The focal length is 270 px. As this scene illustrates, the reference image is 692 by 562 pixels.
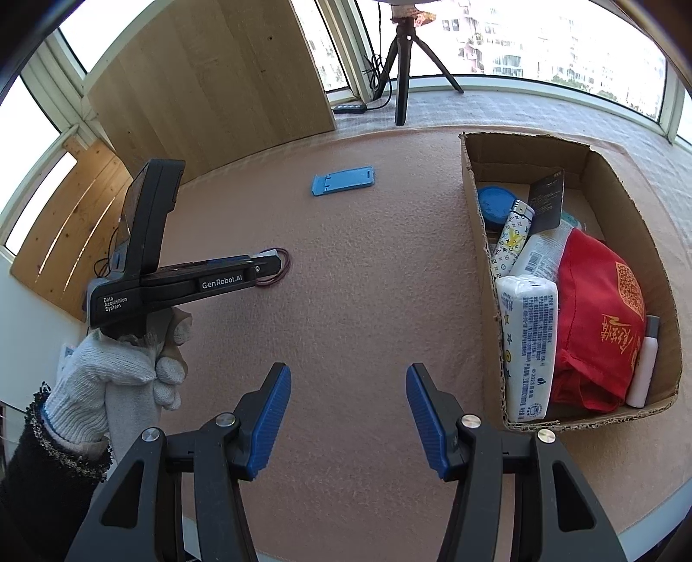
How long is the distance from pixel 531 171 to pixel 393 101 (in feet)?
1.021

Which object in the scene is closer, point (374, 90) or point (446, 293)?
point (446, 293)

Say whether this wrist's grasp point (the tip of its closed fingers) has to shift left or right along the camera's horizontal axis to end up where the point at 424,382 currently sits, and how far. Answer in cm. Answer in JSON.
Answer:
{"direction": "right", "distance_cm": 3.0}

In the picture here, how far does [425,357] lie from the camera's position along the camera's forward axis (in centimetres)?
19.4

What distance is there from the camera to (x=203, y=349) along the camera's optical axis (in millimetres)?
260

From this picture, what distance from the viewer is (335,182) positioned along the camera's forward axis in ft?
1.012

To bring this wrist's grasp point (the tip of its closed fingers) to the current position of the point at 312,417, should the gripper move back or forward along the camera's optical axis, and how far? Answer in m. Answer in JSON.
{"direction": "forward", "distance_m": 0.067}

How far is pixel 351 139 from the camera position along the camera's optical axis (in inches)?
13.95

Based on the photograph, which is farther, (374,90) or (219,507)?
(374,90)

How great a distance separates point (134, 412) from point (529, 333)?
25.2 centimetres

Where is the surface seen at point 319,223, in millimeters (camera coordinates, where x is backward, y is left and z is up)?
(-288, 31, 86)

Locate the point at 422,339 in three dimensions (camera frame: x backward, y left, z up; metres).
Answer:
(-0.200, -0.058, -0.030)

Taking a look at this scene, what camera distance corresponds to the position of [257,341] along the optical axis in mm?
243

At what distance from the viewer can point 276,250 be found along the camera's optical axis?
284 mm

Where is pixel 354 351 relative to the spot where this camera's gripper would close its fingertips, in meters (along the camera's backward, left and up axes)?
(-0.083, -0.005, -0.005)

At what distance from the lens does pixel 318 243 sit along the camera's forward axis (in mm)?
275

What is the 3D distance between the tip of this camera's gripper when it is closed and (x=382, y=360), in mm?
78

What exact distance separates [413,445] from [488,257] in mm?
138

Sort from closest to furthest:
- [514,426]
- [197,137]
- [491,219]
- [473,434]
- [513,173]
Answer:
[473,434] < [514,426] < [491,219] < [513,173] < [197,137]

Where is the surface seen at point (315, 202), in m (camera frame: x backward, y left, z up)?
(-0.308, 0.039, 0.118)

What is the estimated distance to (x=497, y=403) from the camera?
11.8cm

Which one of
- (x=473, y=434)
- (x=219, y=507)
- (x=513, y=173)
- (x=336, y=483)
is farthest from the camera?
(x=513, y=173)

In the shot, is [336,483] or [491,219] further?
[491,219]

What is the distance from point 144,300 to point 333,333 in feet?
0.493

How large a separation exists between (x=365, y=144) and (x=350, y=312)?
0.263 meters

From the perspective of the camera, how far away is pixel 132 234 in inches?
4.64

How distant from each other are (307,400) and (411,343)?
9.5cm
